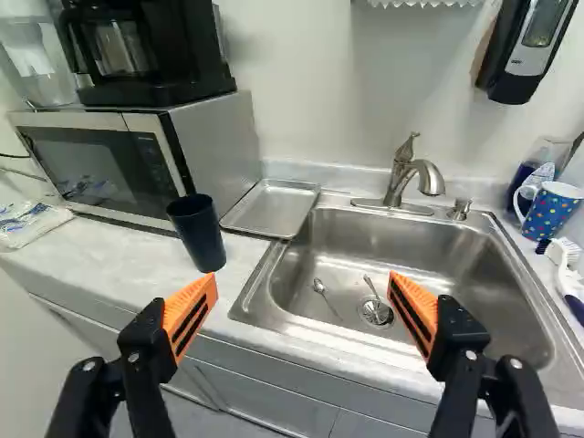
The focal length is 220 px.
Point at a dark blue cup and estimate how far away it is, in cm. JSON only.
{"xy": [198, 232], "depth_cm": 43.5}
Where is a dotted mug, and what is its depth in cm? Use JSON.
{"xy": [550, 211], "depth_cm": 51.6}
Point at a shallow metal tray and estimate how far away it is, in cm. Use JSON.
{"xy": [272, 209], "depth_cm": 72.3}
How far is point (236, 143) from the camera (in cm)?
64.4
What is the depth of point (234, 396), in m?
0.705
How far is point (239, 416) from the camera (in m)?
0.901
